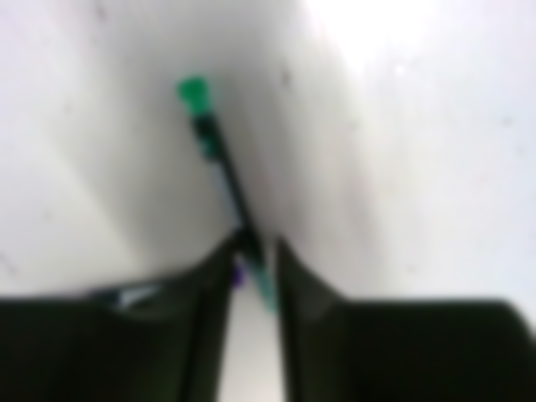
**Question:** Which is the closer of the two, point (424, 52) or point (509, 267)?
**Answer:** Point (424, 52).

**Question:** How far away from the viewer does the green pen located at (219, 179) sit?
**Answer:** Approx. 12.2 cm.

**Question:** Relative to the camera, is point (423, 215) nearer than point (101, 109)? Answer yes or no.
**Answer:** No.

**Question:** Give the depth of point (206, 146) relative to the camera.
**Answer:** Approx. 11.5 cm.

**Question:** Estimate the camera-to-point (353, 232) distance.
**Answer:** Approx. 14.7 cm.

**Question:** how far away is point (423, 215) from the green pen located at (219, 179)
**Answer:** Approx. 8.9 cm.

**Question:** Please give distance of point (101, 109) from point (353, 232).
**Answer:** Approx. 11.2 cm.

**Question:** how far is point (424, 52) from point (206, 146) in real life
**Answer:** Approx. 7.9 cm.

